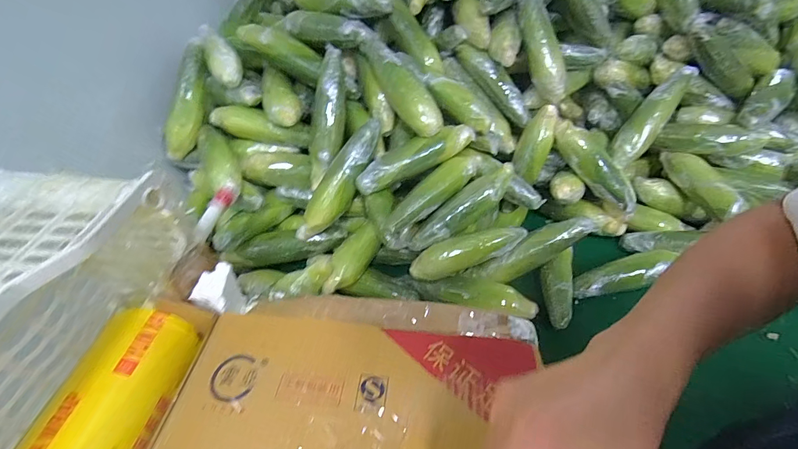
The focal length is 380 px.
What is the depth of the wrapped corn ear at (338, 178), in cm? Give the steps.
Edge pixels: (378, 120), (306, 240)
True size ≈ 26.5 cm
Size in the image = √((378 − 306)² + (240 − 120)²) = 140 px
Distance from the camera = focal length × true size / size in the image = 380 × 26.5 / 140 = 71.9 cm
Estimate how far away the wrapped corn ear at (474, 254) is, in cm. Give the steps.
Edge pixels: (410, 274), (525, 229)
True size ≈ 23.1 cm
Size in the image = √((525 − 410)² + (274 − 229)²) = 123 px
Distance from the camera = focal length × true size / size in the image = 380 × 23.1 / 123 = 71.4 cm
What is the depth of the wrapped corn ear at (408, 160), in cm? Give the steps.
Edge pixels: (355, 186), (471, 128)
True size ≈ 24.6 cm
Size in the image = √((471 − 355)² + (186 − 128)²) = 130 px
Distance from the camera = focal length × true size / size in the image = 380 × 24.6 / 130 = 71.9 cm
